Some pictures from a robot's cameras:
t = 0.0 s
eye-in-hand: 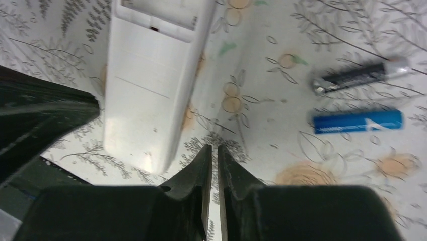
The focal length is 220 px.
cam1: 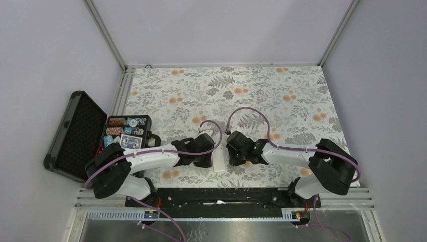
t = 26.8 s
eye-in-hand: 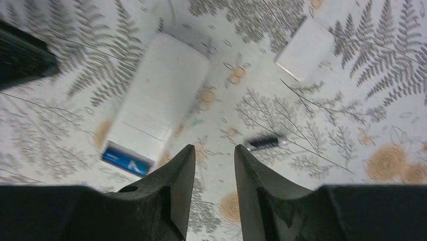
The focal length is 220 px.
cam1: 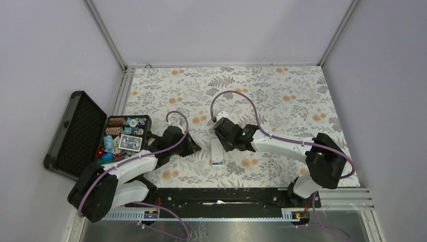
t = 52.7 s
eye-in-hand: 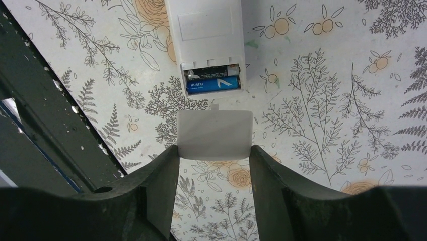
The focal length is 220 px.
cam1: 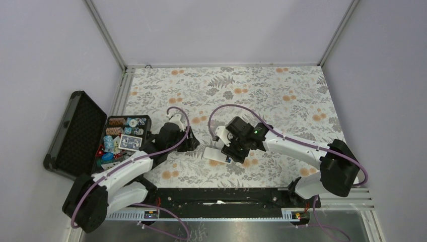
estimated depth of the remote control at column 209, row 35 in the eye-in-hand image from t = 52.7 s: 16 cm
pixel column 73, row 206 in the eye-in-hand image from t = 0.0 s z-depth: 3 cm
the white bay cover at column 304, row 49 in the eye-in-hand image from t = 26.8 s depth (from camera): 19 cm
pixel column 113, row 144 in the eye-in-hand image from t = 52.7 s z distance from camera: 22 cm
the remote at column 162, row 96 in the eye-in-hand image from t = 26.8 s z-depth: 18 cm
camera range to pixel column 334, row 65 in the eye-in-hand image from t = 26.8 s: 21 cm
